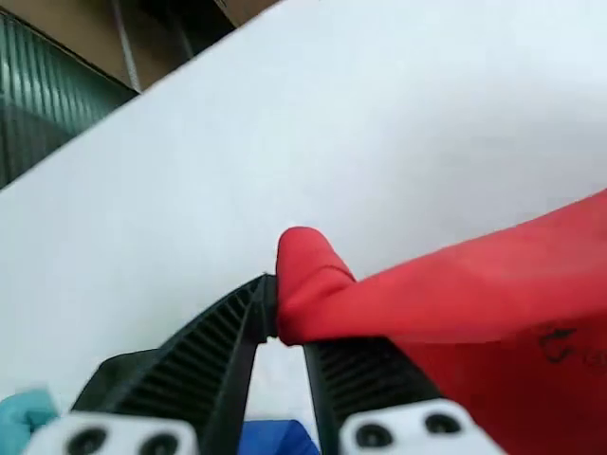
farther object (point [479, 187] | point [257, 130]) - point [257, 130]
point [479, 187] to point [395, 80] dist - 11.1 centimetres
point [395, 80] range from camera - 33.7 centimetres
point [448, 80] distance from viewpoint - 32.1 centimetres
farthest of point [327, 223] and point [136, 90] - point [136, 90]
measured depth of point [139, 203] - 39.8 centimetres
